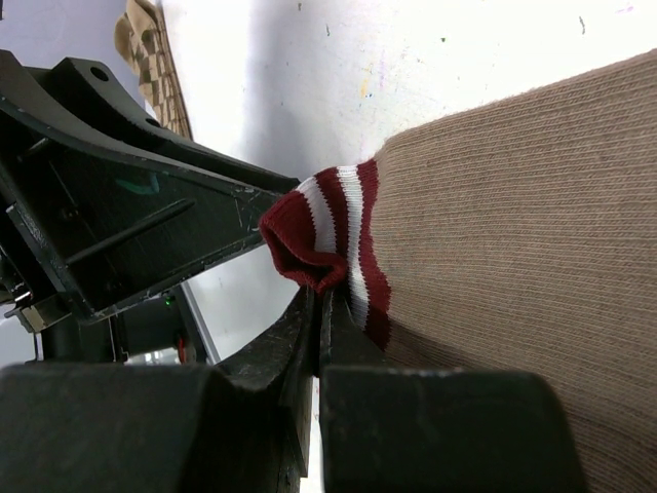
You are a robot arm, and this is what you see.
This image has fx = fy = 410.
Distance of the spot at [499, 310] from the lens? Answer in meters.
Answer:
0.089 meters from the camera.
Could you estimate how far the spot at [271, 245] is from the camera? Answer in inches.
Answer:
I'd estimate 5.2 inches.
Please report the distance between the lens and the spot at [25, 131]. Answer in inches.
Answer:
Roughly 5.2 inches from the viewpoint.
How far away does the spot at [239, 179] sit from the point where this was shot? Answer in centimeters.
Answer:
About 16.0 centimeters.
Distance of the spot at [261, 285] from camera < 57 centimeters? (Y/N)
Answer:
Y
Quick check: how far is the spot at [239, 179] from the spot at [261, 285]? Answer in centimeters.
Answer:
My estimate is 9.6 centimeters.
